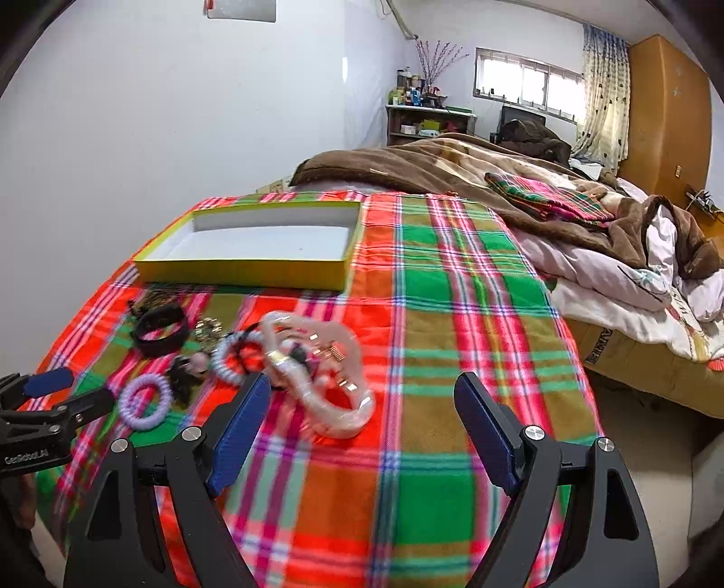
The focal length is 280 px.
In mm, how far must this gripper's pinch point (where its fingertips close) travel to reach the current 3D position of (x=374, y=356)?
76

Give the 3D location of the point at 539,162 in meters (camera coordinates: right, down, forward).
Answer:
(1.107, -0.872, 1.300)

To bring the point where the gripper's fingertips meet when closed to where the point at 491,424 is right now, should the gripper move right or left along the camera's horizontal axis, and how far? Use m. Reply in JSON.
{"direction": "right", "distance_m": 0.041}

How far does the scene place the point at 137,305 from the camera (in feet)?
0.810

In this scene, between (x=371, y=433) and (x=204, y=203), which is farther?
(x=204, y=203)

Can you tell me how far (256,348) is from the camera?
0.209 m

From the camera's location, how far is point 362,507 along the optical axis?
121mm

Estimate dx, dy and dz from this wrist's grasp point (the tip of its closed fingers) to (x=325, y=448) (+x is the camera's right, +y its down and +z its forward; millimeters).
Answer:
(-22, 49, 19)

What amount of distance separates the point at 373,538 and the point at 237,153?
1.303m

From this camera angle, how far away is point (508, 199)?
64.6 cm

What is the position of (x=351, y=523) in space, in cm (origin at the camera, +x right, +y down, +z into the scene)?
(-0.5, 11.7, 11.3)

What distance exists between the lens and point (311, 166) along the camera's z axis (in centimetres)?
60.0

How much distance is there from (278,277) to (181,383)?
13.4cm

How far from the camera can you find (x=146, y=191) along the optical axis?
0.704m

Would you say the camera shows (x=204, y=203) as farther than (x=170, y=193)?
No

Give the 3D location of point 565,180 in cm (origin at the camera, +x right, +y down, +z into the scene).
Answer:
(111.9, -67.3, 110.3)

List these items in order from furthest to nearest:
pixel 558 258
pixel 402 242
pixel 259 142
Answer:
pixel 259 142
pixel 558 258
pixel 402 242

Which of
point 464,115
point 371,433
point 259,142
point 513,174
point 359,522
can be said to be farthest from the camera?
point 464,115

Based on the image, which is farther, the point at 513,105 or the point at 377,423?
the point at 513,105

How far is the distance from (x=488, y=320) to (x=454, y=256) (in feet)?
0.358

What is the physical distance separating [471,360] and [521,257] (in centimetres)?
19.2

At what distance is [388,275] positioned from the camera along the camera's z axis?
0.279 metres

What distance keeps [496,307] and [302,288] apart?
0.188 m

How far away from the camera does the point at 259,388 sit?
0.328 feet

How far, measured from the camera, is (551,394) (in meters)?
0.167

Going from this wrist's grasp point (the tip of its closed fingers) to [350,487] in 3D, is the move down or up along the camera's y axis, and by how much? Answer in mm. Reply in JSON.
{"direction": "down", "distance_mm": 65}

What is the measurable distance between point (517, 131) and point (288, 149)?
177.6cm
